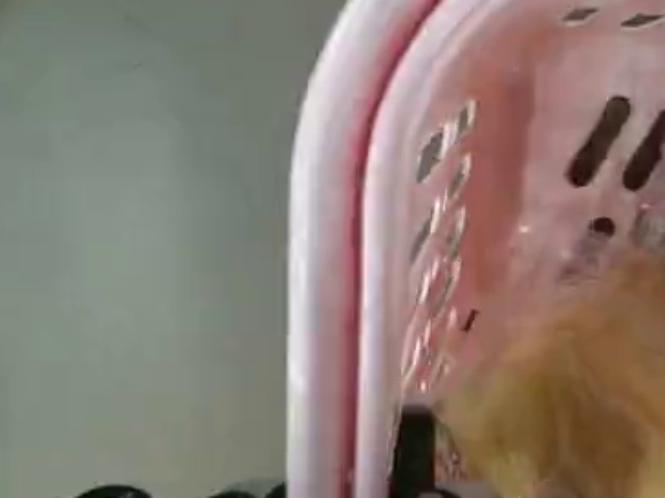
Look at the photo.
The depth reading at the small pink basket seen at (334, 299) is 9.9 cm.
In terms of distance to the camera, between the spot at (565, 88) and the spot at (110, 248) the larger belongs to the spot at (110, 248).
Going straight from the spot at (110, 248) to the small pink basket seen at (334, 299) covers 24.7 cm.
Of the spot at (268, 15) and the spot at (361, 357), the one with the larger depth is the spot at (268, 15).
